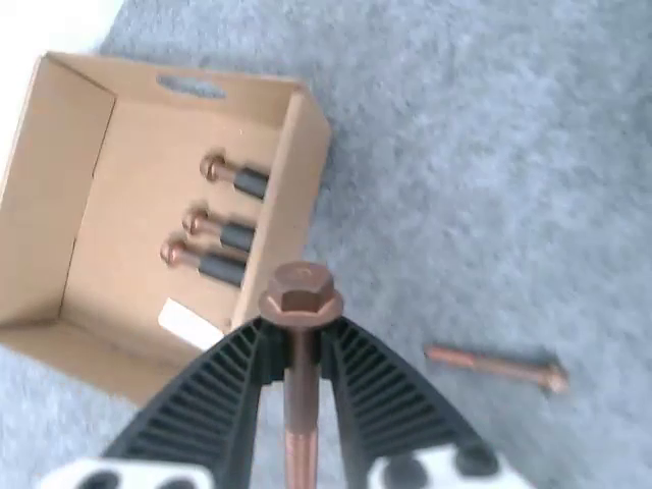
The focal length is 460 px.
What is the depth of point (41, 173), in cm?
31.8
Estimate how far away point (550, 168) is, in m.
0.266
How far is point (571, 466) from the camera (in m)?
0.250
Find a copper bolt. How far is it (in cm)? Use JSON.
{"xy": [551, 377], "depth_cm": 24.5}
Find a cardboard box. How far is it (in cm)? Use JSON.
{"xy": [103, 178], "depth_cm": 35.4}
